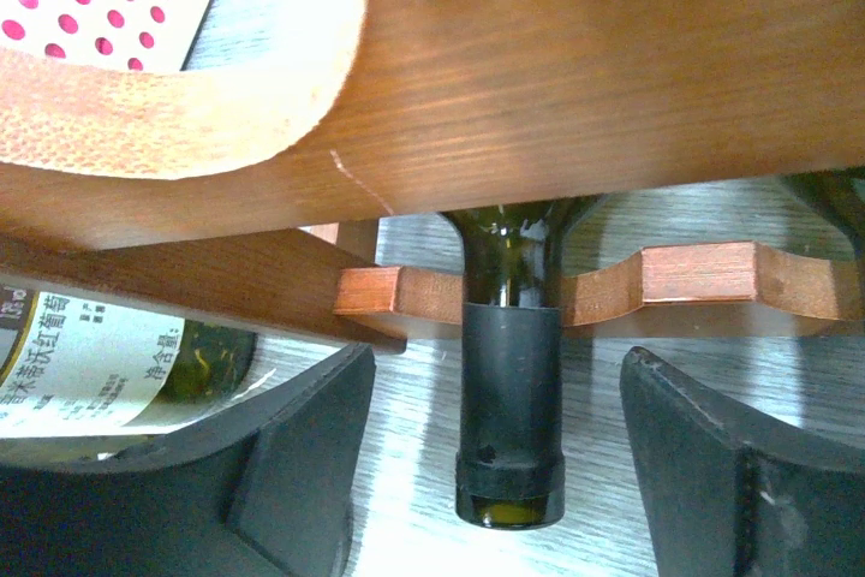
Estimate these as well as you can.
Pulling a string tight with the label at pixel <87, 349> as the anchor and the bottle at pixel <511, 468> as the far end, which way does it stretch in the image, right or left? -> right
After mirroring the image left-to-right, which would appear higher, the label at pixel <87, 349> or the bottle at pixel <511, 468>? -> the label
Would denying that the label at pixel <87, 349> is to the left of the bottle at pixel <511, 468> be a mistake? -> yes
